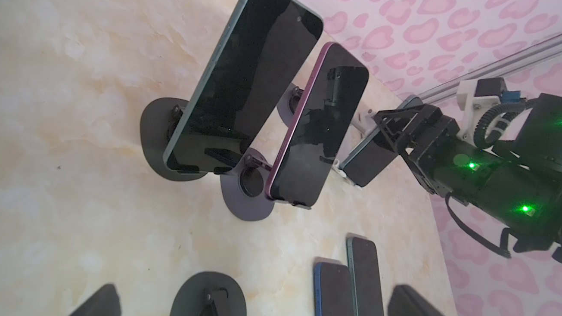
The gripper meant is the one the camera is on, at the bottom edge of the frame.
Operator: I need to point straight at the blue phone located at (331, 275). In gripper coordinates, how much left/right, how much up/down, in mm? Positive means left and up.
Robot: -104, -228
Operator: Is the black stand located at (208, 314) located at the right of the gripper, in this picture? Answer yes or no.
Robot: no
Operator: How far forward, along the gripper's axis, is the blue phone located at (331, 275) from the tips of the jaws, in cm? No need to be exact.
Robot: 19
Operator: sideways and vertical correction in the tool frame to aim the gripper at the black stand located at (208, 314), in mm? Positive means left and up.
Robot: 37, -157
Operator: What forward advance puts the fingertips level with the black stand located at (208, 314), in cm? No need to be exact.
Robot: 10
